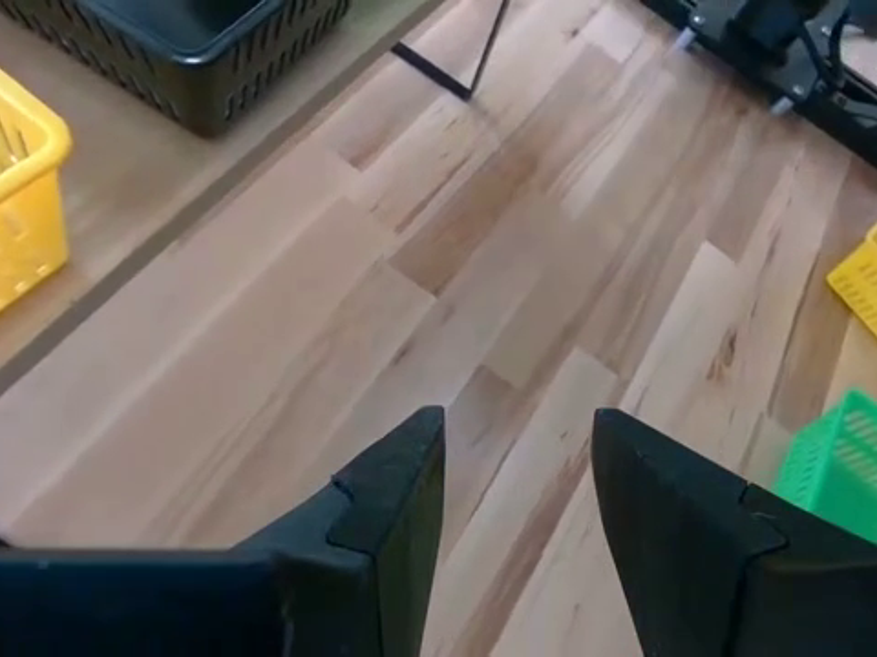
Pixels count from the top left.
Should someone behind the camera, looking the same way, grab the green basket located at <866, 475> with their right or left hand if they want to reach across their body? left
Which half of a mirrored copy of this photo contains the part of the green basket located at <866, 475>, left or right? left
